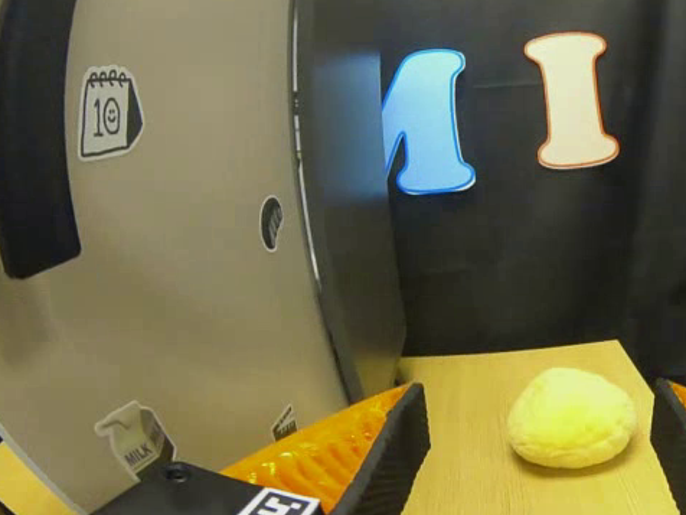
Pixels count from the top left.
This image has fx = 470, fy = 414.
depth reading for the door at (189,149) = 9.7 in.
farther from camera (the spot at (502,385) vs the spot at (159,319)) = The spot at (502,385).
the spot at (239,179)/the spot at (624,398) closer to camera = The spot at (239,179).
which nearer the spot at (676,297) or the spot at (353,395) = The spot at (353,395).
